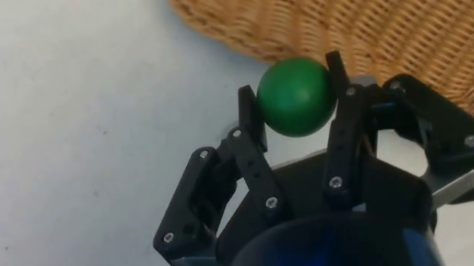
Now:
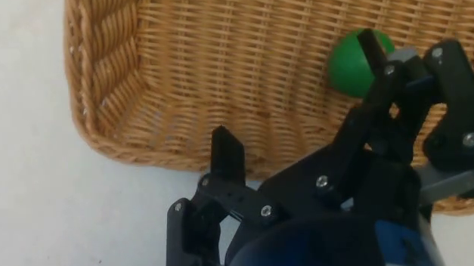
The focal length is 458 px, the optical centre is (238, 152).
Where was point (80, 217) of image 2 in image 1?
[101, 76]
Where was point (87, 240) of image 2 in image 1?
[99, 102]
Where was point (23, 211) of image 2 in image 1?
[41, 52]
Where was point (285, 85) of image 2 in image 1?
[353, 4]
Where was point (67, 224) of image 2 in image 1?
[85, 79]
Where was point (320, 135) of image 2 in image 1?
[367, 60]
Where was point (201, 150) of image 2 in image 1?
[269, 40]
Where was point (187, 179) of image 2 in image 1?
[222, 68]
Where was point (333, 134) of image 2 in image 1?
[376, 62]
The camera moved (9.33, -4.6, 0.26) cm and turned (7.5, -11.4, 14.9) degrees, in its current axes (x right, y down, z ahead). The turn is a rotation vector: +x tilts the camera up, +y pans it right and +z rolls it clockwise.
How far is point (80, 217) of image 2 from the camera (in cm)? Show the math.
In image 1: (101, 76)
Lens distortion: small
With the camera's turn undone = (101, 76) rotated by (-7.5, 11.4, -14.9) degrees = (189, 162)
Disparity in x = 189 − 80 = 109 px
Pixels from centre = 189 − 238 = -49 px
Depth = (focal length × move right − pixels from centre × move ahead) ÷ disparity = (458 × 9.33 − (-49) × 0.26) ÷ 109 = (4273.14 − (-12.74)) ÷ 109 = 4285.88 ÷ 109 = 39.3 cm
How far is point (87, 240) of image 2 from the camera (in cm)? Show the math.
In image 1: (99, 102)
Lens distortion: small
With the camera's turn undone = (99, 102) rotated by (-7.5, 11.4, -14.9) degrees = (193, 187)
Disparity in x = 193 − 87 = 106 px
Pixels from centre = 193 − 238 = -45 px
Depth = (focal length × move right − pixels from centre × move ahead) ÷ disparity = (458 × 9.33 − (-45) × 0.26) ÷ 106 = (4273.14 − (-11.7)) ÷ 106 = 4284.84 ÷ 106 = 40.4 cm
